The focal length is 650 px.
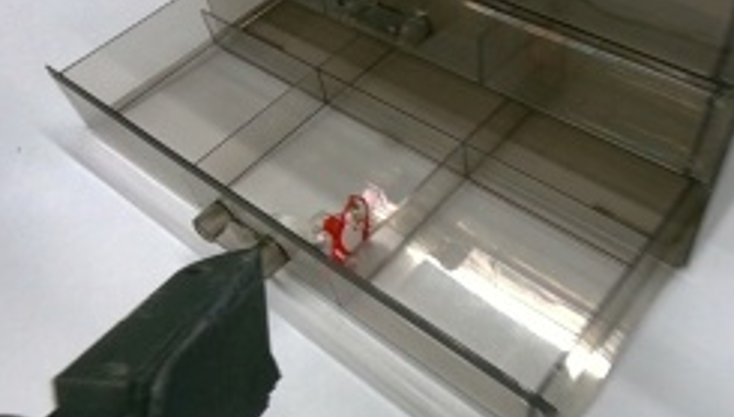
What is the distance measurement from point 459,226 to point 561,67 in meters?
0.07

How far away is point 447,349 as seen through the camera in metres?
0.16

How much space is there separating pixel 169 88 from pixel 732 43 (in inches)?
9.03

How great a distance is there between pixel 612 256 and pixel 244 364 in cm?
15.1

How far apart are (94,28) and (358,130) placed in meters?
0.16

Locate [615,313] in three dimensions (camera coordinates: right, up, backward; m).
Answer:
(0.069, -0.029, -0.173)

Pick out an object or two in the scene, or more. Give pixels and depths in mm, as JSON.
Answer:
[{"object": "metal handle", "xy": [238, 232], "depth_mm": 213}]

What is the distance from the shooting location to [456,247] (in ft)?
0.70

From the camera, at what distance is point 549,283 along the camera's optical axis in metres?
0.20

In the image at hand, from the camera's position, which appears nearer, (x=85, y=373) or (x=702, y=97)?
(x=85, y=373)

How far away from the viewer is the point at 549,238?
0.689ft

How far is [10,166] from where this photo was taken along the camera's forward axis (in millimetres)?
280

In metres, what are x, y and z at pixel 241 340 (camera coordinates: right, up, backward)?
(-0.015, -0.016, -0.082)

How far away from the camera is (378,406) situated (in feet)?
0.61

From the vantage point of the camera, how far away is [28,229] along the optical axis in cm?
25.4

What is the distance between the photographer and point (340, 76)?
0.920 feet

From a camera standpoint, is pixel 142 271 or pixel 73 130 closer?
pixel 142 271

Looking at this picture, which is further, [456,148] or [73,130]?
[73,130]
